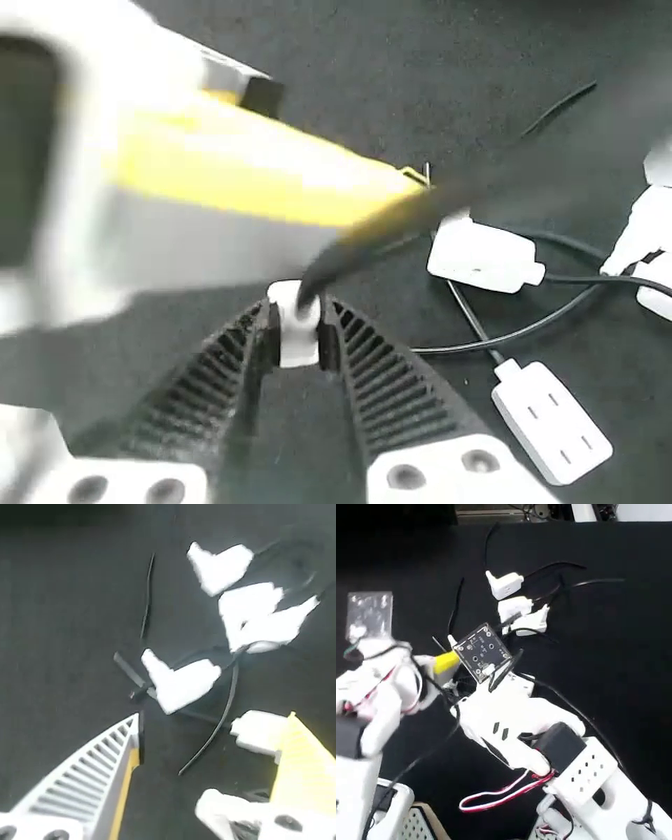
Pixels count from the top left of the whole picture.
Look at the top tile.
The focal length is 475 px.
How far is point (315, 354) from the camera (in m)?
0.129
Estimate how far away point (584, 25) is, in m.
0.339
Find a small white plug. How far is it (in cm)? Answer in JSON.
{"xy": [296, 327], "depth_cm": 12.8}
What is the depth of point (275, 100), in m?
0.139
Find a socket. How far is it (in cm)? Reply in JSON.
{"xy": [552, 419], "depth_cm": 22.1}
